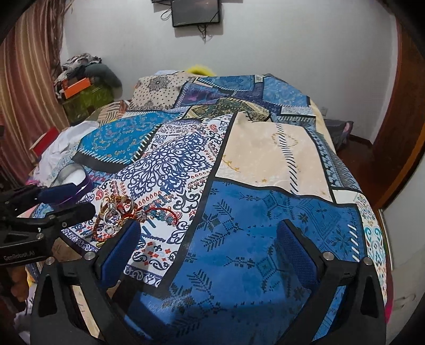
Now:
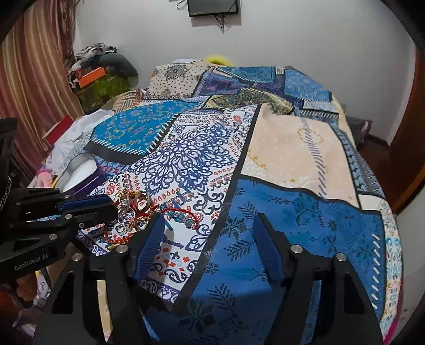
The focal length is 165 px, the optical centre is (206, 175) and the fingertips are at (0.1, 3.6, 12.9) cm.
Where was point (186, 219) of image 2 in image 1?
[167, 217]
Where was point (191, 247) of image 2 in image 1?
[172, 241]
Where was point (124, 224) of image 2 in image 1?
[113, 224]
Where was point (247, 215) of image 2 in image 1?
[221, 211]
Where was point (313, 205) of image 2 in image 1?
[284, 201]
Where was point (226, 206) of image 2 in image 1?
[202, 205]
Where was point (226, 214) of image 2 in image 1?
[202, 211]
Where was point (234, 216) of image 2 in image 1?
[209, 212]
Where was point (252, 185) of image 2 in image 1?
[225, 185]
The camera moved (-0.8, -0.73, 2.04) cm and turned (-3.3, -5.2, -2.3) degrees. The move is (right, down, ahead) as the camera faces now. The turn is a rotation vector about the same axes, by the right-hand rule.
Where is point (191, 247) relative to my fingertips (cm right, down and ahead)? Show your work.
Same point in image 1: (172, 241)
Lens distortion: small
Corrected for the turn = (172, 241) rotated by (3.3, 5.2, 2.3) degrees = (186, 228)
Disparity in y = 228 - 247 = -19 px
Pixels from centre = 228 - 175 = 53 px
Depth = (focal length * move down - pixels from centre * move ahead) / disparity = (165 * (-0.73) - 53 * 2.04) / (-19) = (-120.45 - 108.12) / (-19) = -228.57 / (-19) = 12.0 cm
Right of the camera ~ -1.2 cm
Down from the camera ~ 5.7 cm
From the fingertips = (right, down, depth) - fingertips = (-1.2, 5.7, 12.0) - (0.1, 3.6, 12.9) = (-1.3, 2.1, -0.9) cm
Would the fingertips close on that exact spot? maybe
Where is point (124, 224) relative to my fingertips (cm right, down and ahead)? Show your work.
Same point in image 1: (113, 224)
Lens distortion: too large to triangulate
Estimated depth ~ 13.7 cm
Right of the camera ~ -7.8 cm
Down from the camera ~ 4.6 cm
From the fingertips = (right, down, depth) - fingertips = (-7.8, 4.6, 13.7) - (0.1, 3.6, 12.9) = (-7.9, 1.0, 0.8) cm
Would the fingertips close on that exact spot? no
